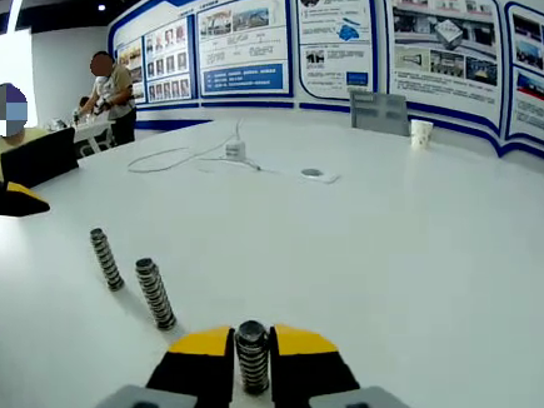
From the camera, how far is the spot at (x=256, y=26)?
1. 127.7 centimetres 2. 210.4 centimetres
2
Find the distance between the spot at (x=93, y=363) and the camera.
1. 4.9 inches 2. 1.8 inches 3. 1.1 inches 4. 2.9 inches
1
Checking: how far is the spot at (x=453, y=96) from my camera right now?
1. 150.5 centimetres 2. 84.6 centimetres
1
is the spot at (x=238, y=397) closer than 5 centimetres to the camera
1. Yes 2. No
2
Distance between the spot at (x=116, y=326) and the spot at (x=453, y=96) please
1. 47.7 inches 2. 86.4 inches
2
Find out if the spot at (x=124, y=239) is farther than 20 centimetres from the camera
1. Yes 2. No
1
